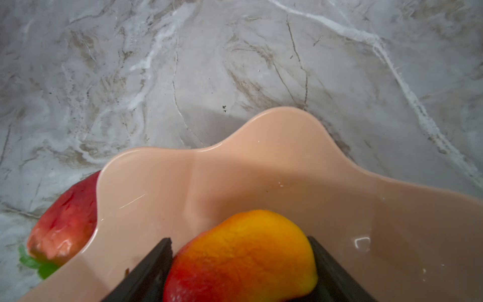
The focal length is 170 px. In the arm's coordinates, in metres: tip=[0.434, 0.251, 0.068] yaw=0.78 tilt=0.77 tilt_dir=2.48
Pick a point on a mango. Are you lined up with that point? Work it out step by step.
Mango: pixel (250, 260)
Going straight down, the gripper lands at: (239, 246)
Error right in the picture ≈ 0.008 m
Error up in the picture ≈ -0.001 m
Picture right, in the arm's axes = (cos(yaw), sin(yaw)) = (cos(0.78), sin(0.78)) = (0.711, 0.703)
Picture up, in the arm's axes = (-sin(yaw), cos(yaw)) = (-0.703, 0.711)
Move = error right × picture right + error up × picture up = 0.008 × (0.711, 0.703) + (-0.001) × (-0.703, 0.711) = (0.006, 0.005) m
Target = tip + move = (0.434, 0.251) + (0.006, 0.005) = (0.440, 0.256) m
Length of the move = √(0.006² + 0.005²) = 0.008 m
Lined up (within 0.02 m)? 0.008 < 0.02, so yes
